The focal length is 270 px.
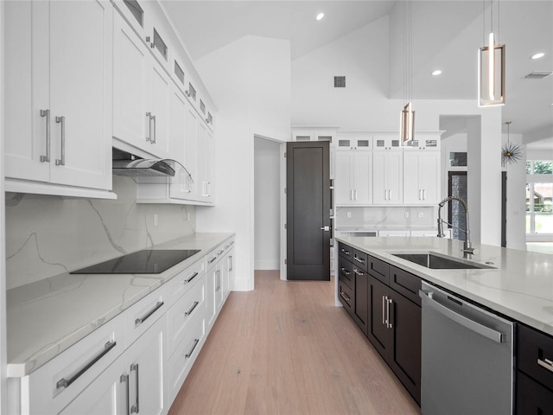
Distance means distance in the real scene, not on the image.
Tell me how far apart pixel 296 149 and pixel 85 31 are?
150 inches

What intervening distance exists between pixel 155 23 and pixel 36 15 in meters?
1.34

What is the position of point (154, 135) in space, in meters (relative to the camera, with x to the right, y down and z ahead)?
(-0.92, -0.54, 2.07)

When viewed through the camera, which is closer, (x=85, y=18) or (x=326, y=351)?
(x=85, y=18)

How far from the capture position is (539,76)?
502 cm

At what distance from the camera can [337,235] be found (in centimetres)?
562

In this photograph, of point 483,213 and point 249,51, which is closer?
point 249,51

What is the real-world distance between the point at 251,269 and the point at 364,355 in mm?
2295

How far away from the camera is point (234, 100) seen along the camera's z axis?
4348 mm

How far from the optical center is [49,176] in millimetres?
1048

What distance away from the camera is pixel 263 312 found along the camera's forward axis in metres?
3.39

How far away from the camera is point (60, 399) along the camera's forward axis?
0.79 meters

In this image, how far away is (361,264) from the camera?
265cm

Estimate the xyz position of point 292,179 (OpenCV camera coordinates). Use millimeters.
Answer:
(284, -498, 4871)

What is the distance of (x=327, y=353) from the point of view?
2418 millimetres

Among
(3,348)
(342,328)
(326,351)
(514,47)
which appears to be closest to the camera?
(3,348)

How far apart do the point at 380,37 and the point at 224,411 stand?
7200 mm

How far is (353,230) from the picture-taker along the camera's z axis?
554 centimetres

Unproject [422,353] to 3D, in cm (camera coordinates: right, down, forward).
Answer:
(80, 80, 151)

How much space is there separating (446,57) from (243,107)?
3408 millimetres

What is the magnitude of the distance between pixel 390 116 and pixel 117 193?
577cm

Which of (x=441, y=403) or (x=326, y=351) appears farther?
(x=326, y=351)

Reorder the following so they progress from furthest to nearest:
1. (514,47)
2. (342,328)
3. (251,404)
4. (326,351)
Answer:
(514,47), (342,328), (326,351), (251,404)
